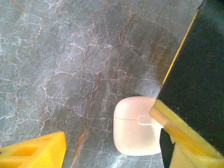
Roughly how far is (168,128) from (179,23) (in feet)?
0.346

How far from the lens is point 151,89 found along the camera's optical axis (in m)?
0.124

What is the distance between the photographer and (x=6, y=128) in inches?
4.12

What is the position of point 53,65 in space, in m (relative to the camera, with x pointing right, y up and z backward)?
(-0.046, 0.015, -0.111)

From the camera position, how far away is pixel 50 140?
3.13 inches

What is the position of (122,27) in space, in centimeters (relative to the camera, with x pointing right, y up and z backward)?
(1.1, 5.0, -12.1)

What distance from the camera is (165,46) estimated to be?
12.7cm

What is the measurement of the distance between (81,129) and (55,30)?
0.278 feet

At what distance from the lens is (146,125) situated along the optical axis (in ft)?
0.342

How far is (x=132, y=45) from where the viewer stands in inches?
4.80

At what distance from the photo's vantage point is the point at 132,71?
0.122 m

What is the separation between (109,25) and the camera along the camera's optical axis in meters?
0.119

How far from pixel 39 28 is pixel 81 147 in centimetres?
10.3

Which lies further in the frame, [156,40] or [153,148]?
[156,40]

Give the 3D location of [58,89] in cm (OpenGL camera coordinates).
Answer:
(-4.2, -0.4, -11.1)

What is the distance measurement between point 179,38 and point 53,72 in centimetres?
11.8

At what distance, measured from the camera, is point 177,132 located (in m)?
0.065

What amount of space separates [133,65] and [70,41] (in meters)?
0.057

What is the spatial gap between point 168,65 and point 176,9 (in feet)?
0.177
